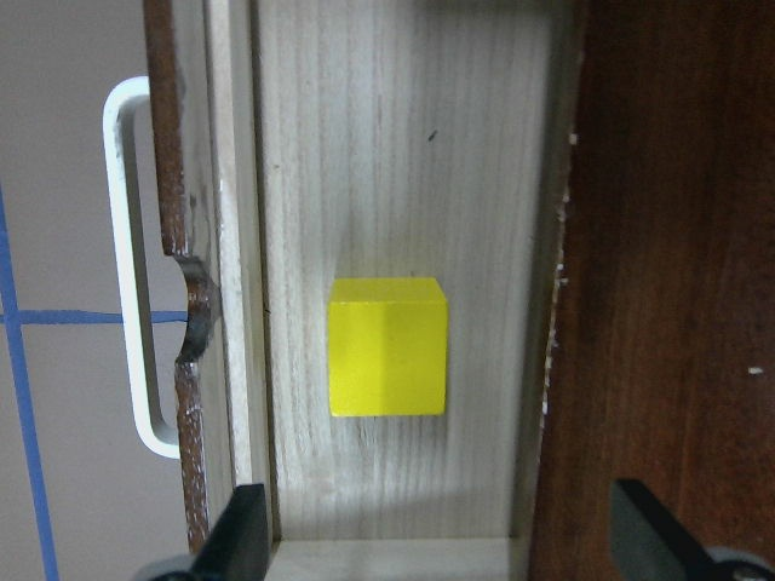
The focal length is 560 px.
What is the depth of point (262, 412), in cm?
27.3
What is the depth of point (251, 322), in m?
0.25
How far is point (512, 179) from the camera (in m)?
0.26
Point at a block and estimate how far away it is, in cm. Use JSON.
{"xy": [385, 321], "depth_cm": 22.5}
